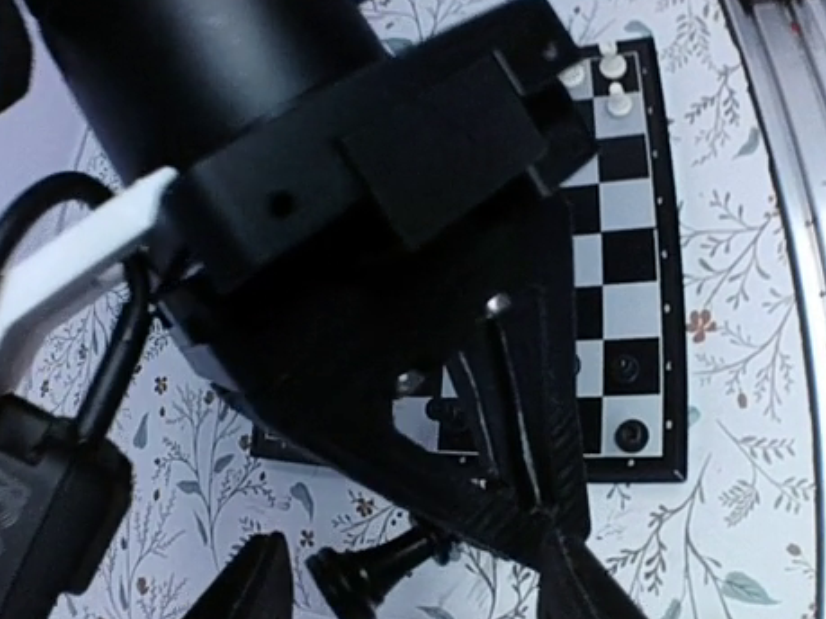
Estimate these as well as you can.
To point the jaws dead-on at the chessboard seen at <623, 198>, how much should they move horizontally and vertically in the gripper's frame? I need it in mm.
123 to the right, 34 down

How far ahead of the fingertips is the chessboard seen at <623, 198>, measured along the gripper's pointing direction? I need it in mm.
265

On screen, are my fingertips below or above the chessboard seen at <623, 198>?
below

